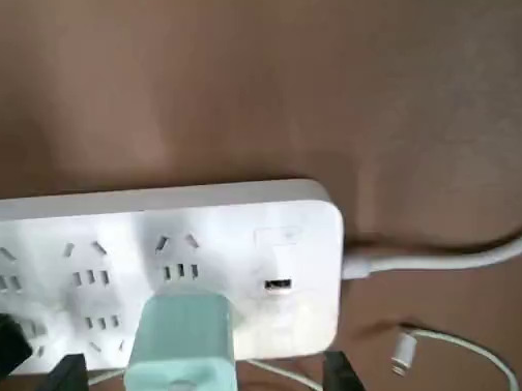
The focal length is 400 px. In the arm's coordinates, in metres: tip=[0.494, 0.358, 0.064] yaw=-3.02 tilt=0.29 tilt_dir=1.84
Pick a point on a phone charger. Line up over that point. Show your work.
Phone charger: at (180, 350)
Where the gripper would land: (209, 356)
Error right in the image ≈ -0.012 m
Error up in the image ≈ 0.003 m
Image right, in the arm's axes = (cos(yaw), sin(yaw)) = (cos(-3.02), sin(-3.02)) = (-0.993, -0.121)
Image up, in the arm's axes = (-sin(yaw), cos(yaw)) = (0.121, -0.993)
Move = error right × image right + error up × image up = -0.012 × (-0.993, -0.121) + 0.003 × (0.121, -0.993) = (0.012, -0.002) m
New position = tip + move = (0.494, 0.358) + (0.012, -0.002) = (0.506, 0.356) m
Length of the move = √(0.012² + (-0.002)²) = 0.012 m
Lined up to begin with (within 0.02 m)? 0.012 < 0.02, so yes
